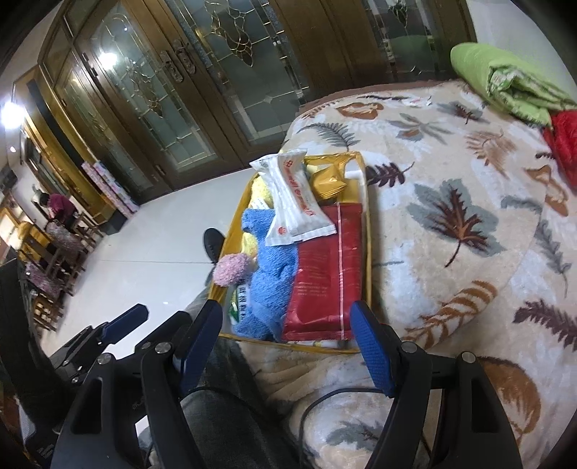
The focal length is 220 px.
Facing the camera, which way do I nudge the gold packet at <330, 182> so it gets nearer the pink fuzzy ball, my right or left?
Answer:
right
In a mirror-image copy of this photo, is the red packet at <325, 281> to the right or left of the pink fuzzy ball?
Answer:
left
